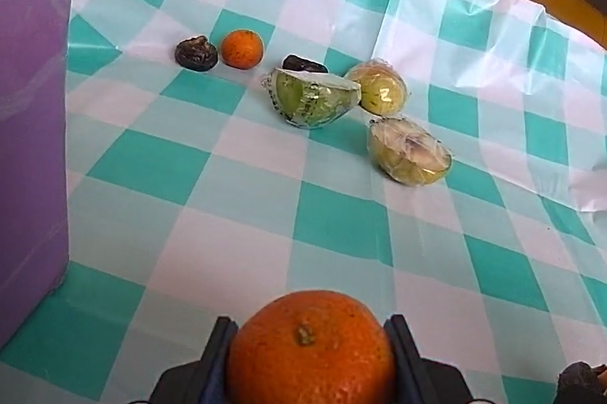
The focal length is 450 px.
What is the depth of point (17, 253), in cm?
12.2
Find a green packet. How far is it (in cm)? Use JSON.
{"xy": [308, 100], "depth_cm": 30.5}
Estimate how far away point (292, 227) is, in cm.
24.0
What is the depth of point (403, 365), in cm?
9.6
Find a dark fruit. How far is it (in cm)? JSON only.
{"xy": [195, 54], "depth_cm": 34.9}
